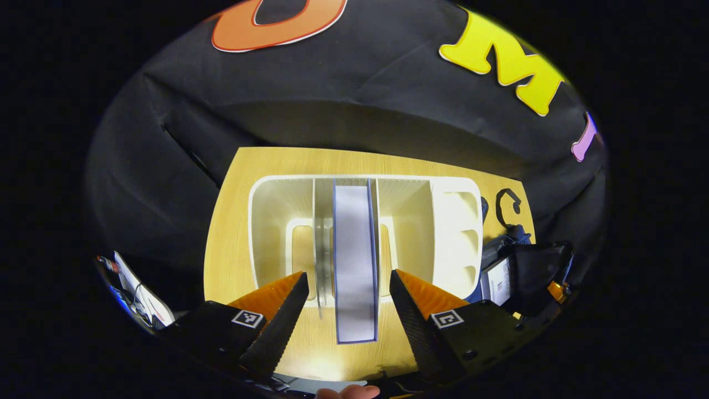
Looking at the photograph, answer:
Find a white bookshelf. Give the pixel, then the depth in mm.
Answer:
[277,221], 272 mm

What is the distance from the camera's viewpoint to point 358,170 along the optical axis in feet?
1.372

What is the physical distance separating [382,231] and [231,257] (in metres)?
0.331

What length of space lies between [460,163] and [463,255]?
0.367m

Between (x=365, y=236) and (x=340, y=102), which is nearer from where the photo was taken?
(x=365, y=236)

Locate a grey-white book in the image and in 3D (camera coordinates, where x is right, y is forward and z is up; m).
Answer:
[354, 260], at (0.001, 0.137, -0.055)

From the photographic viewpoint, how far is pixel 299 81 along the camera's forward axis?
0.237m

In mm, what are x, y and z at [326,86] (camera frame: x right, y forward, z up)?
(-50, 254, 242)

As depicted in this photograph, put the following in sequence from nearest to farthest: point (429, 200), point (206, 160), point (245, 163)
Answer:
point (429, 200) < point (245, 163) < point (206, 160)

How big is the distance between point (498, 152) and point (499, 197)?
191 millimetres

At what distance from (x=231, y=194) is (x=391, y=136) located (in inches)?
16.04

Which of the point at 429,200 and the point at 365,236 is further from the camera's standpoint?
the point at 429,200

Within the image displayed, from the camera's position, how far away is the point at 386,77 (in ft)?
0.750

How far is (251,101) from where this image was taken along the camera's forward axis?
0.266m

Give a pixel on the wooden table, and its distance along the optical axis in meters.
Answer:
(232, 221), 0.316 meters

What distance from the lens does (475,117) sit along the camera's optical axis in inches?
10.65

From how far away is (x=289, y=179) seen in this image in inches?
7.75

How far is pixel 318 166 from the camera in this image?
407 millimetres

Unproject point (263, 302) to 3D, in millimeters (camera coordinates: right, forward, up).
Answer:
(-57, 83, -72)

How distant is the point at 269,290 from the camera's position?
0.100 metres
